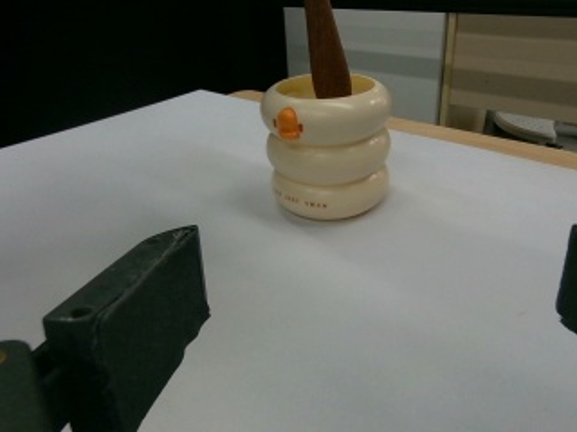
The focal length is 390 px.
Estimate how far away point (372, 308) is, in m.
0.241
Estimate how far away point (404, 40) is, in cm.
148.2
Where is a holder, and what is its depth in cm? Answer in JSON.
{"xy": [329, 150], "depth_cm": 28.8}
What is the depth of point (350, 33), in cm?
161.0
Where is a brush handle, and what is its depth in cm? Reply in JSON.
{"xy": [327, 45], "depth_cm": 29.1}
